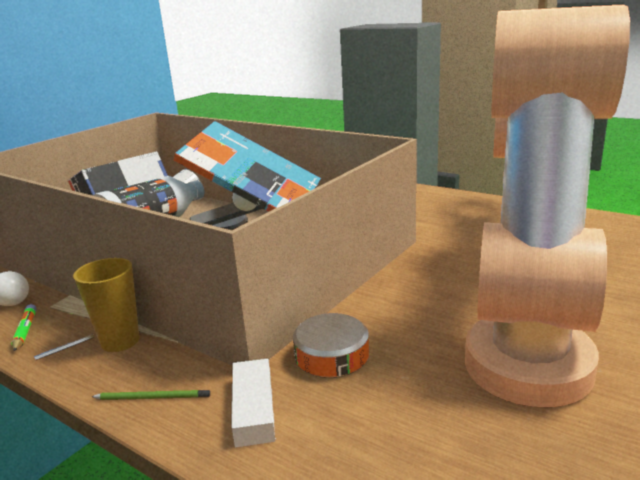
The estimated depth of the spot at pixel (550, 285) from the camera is 516mm.
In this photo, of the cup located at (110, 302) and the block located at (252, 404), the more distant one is the cup.
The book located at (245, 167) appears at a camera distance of 852mm.
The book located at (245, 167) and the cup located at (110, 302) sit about 297mm from each other.
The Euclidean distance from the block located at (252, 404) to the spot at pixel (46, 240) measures 442mm.
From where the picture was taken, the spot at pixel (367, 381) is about 608mm away.
